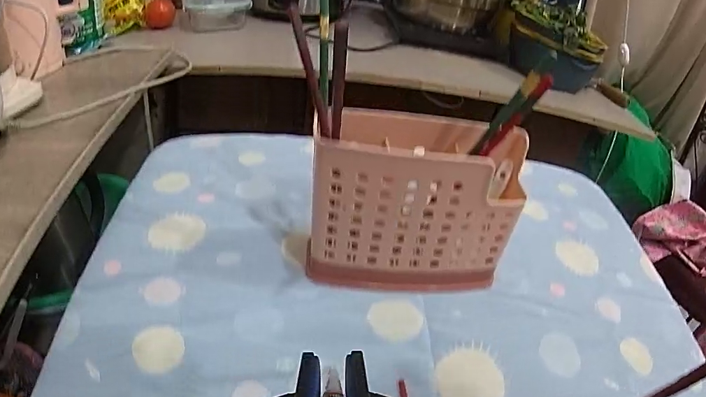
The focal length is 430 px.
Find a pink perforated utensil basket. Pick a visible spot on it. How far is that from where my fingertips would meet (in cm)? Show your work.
Where the fingertips would meet: at (331, 363), depth ~ 13.1 cm
Pink perforated utensil basket: at (406, 213), depth ~ 34.1 cm
Ahead = object depth - fingertip depth = 34.1 - 13.1 = 21.0 cm
Right of the fingertips ~ 6.0 cm
Down from the fingertips ~ -6.5 cm
Straight-line distance = sqrt(ahead**2 + right**2 + down**2) = sqrt(21.0**2 + 6.0**2 + (-6.5)**2) = 22.8 cm
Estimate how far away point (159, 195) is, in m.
0.47
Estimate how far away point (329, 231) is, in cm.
36.1
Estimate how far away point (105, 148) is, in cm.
74.2
